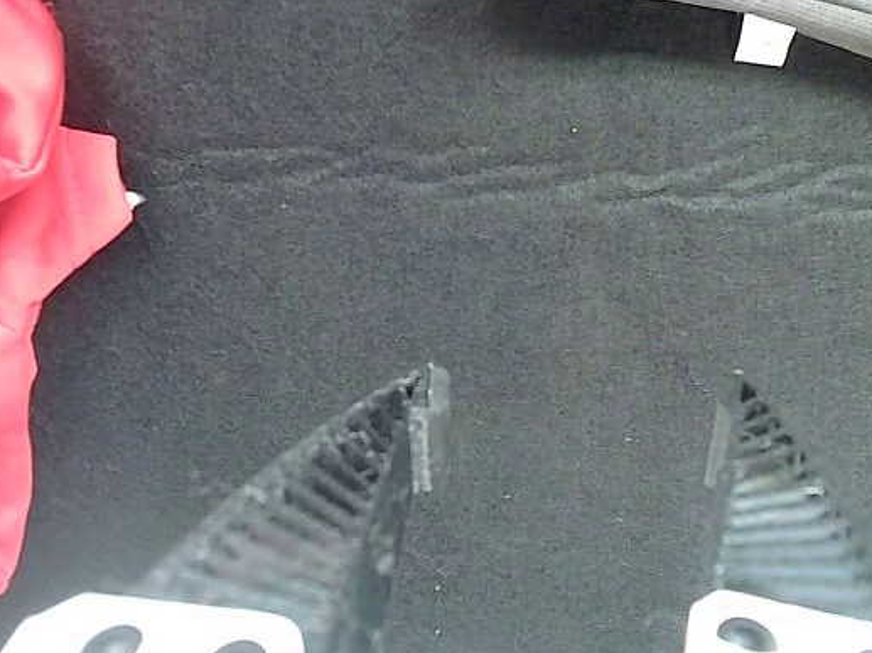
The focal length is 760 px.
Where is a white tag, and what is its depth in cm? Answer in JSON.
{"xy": [764, 37], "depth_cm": 22.0}
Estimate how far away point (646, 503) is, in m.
0.24
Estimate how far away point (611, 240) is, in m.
0.23
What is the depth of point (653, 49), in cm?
22.1
